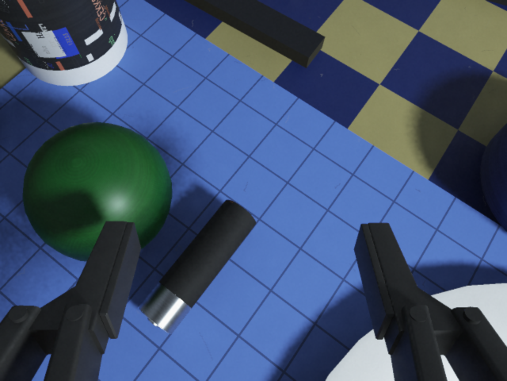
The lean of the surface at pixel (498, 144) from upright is 4°.
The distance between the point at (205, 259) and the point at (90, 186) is 7 centimetres.
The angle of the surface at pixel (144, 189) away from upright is 40°.
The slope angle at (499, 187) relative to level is 86°.
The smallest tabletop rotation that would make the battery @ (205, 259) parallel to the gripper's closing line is 54°.
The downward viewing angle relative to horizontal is 68°.
